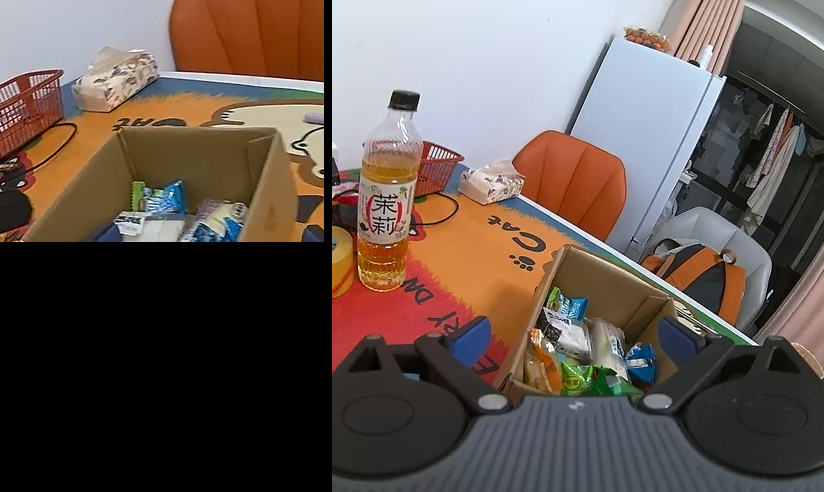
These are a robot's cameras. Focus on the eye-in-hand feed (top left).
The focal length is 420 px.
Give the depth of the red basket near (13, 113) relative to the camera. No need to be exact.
63 centimetres
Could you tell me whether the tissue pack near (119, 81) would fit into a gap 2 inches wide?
no
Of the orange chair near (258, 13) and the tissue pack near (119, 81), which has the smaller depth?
the tissue pack
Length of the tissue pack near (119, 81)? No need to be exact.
16 centimetres
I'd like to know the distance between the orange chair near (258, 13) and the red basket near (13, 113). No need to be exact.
76 centimetres
